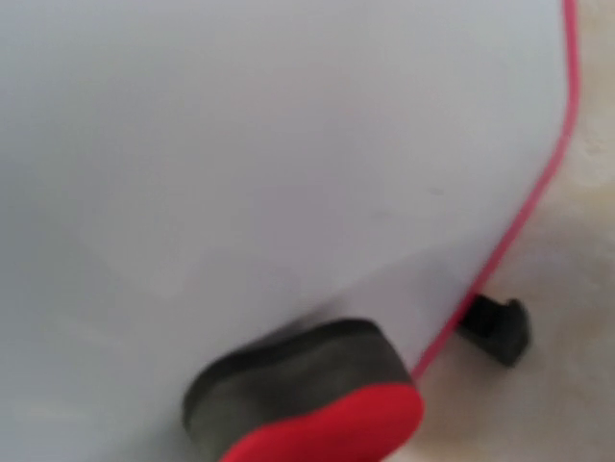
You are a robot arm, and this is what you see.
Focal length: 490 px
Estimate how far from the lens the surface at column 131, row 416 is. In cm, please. Estimated at 8 centimeters.
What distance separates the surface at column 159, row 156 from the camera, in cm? Its depth is about 6 centimeters.
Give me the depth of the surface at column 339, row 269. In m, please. It's 0.10 meters away.
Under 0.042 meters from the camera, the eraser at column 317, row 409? no
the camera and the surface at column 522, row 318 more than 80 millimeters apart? yes
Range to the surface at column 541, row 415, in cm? The camera is 15 centimeters from the surface at column 541, row 415.
